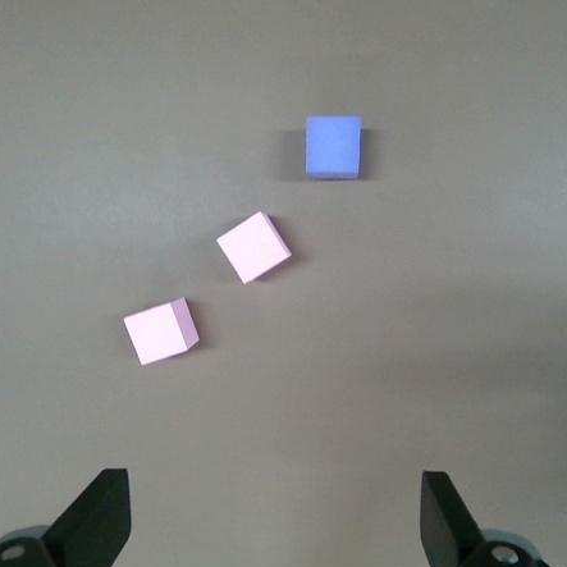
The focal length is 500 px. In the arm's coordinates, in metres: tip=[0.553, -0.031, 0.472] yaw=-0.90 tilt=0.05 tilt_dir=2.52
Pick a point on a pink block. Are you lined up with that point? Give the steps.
Pink block: pixel (255, 248)
Spot straight below the gripper: (315, 323)
Error right in the picture ≈ -0.065 m
Error up in the picture ≈ 0.095 m
Picture right, in the arm's axes = (cos(yaw), sin(yaw)) = (cos(-0.90), sin(-0.90)) = (0.622, -0.783)
Picture up, in the arm's axes = (-sin(yaw), cos(yaw)) = (0.783, 0.622)
Move = error right × picture right + error up × picture up = -0.065 × (0.622, -0.783) + 0.095 × (0.783, 0.622) = (0.034, 0.110) m
Goal = tip + move = (0.553, -0.031) + (0.034, 0.110) = (0.587, 0.079) m
Length of the move = √(0.034² + 0.110²) = 0.115 m
Lined up (within 0.02 m)? 0.115 ≥ 0.02, so no
